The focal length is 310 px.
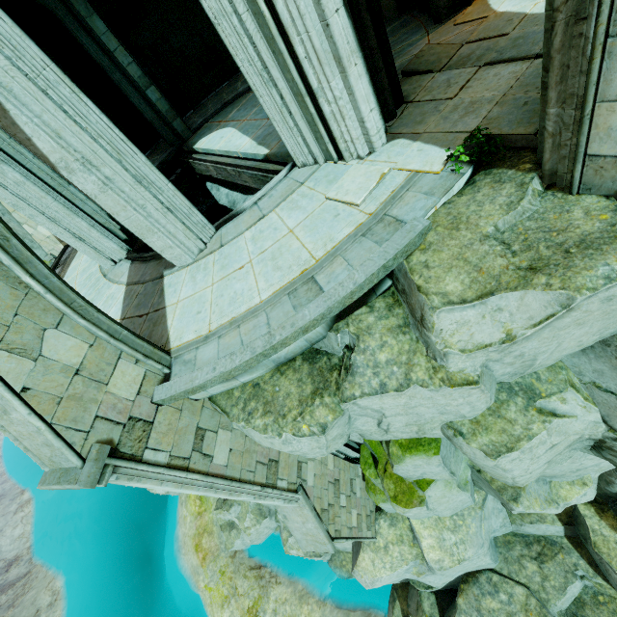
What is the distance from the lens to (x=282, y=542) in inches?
627

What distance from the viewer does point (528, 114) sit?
3914 mm

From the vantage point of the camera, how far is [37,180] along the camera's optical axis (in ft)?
22.7

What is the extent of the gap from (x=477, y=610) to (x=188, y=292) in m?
11.9

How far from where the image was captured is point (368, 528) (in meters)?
10.0

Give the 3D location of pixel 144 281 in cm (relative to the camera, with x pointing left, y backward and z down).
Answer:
(372, -698, -60)

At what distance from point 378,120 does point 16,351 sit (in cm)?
571

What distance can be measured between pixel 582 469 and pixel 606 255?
6.53 meters

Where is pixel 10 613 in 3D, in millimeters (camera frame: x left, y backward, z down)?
(20885, -21594, 21358)

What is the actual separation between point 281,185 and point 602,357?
18.7ft

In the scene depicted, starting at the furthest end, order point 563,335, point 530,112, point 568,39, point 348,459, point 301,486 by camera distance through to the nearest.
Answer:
1. point 348,459
2. point 301,486
3. point 530,112
4. point 563,335
5. point 568,39

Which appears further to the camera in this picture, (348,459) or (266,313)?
(348,459)

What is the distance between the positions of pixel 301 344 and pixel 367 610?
16.0 metres

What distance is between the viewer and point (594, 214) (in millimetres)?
2967

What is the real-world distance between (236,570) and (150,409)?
18.0 m

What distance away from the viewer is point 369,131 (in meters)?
4.96

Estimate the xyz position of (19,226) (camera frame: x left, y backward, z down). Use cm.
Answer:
(1075, -1148, -307)

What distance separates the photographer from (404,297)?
4047mm

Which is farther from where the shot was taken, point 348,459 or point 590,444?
point 348,459

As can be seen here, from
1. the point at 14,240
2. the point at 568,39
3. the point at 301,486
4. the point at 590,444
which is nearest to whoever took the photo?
the point at 568,39

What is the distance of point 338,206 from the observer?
193 inches

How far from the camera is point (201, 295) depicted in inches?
217

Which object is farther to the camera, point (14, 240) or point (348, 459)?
point (348, 459)
